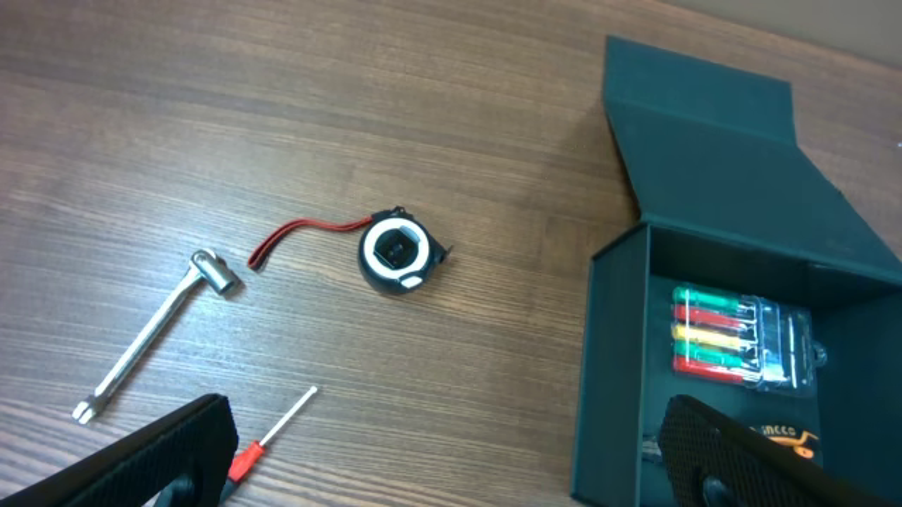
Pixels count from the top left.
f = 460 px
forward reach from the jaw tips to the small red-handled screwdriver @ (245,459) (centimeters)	12.9
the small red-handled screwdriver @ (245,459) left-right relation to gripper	left
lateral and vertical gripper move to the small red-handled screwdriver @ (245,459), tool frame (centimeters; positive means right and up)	[-12.9, -16.9]
